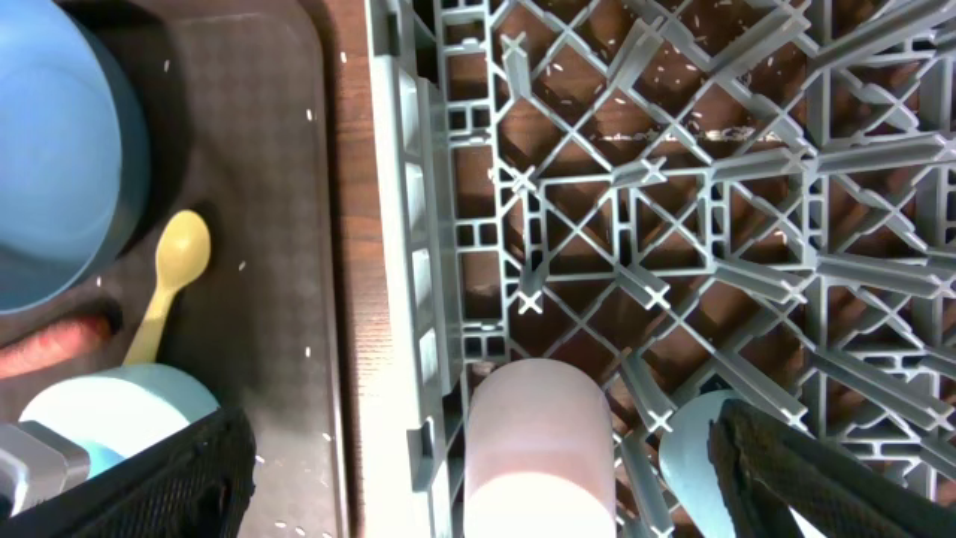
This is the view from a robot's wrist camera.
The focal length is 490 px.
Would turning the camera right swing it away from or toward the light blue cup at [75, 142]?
Away from.

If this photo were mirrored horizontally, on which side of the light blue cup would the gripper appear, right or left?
Left.

